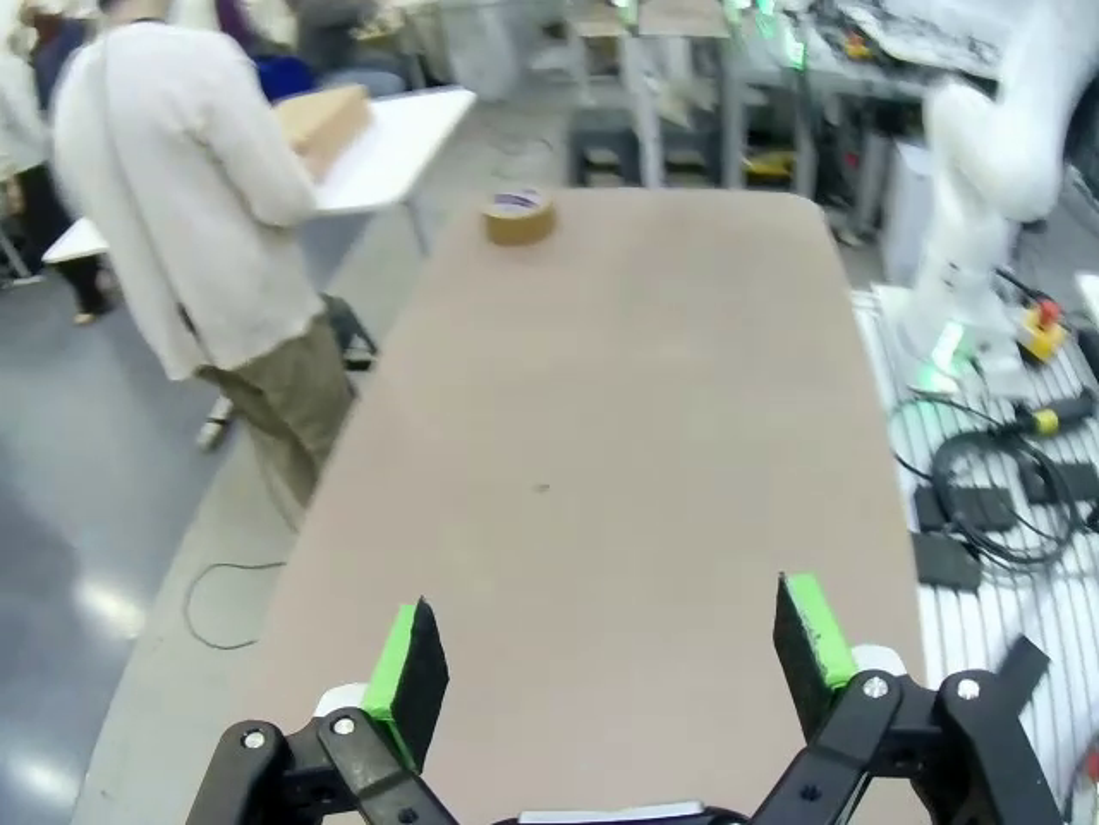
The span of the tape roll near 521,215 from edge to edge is 10.2 centimetres.
